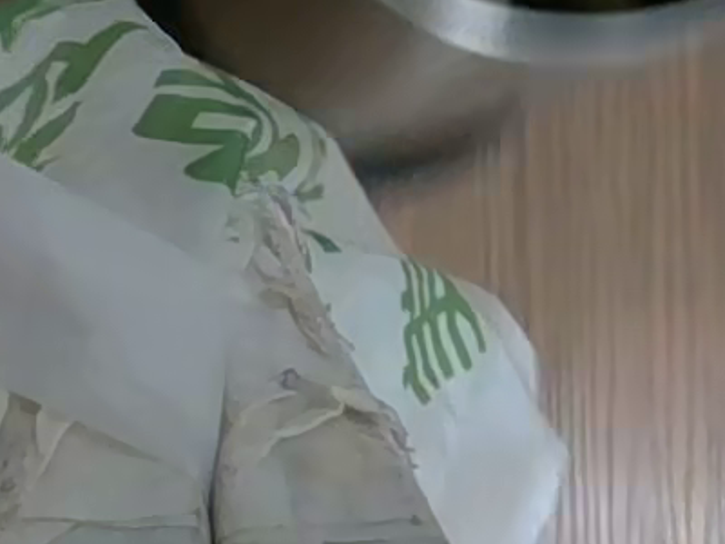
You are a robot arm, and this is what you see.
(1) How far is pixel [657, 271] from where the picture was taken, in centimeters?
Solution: about 69 centimeters
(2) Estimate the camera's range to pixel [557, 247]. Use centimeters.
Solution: about 68 centimeters
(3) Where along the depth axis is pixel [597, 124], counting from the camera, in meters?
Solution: about 0.69 meters
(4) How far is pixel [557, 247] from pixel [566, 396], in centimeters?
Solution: about 8 centimeters
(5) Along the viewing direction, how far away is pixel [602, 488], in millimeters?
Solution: about 682 millimeters
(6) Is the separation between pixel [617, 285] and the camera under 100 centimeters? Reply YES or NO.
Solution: YES
